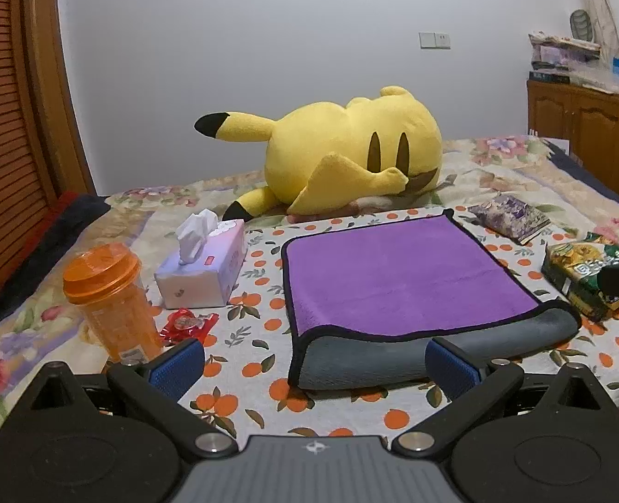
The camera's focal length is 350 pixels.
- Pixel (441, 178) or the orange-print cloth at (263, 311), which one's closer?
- The orange-print cloth at (263, 311) is closest.
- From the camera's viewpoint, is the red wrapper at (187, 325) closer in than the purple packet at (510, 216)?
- Yes
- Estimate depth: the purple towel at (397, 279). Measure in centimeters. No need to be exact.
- It's roughly 42cm from the lens.
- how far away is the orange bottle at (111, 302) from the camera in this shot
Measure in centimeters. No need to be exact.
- 26cm.
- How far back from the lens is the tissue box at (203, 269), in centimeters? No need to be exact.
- It's 40cm away.
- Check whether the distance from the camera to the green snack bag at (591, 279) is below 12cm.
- No
